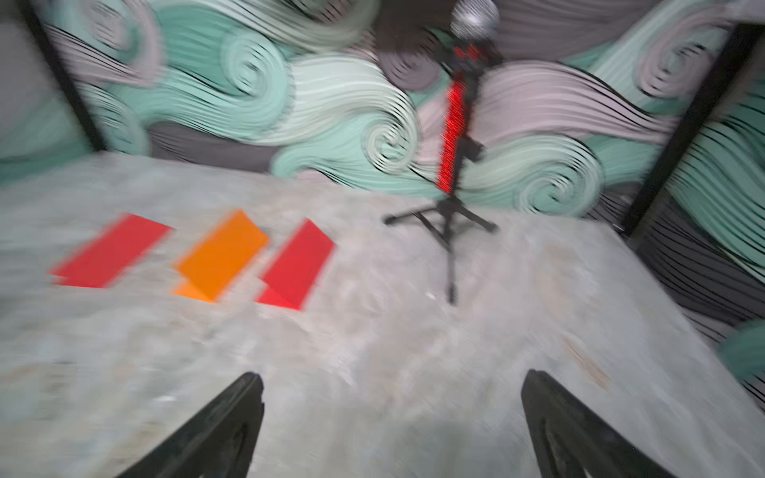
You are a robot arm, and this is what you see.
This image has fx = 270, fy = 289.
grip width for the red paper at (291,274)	2 inches
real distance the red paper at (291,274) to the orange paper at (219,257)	4 inches
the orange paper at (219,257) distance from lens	14 inches
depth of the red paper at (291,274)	14 inches
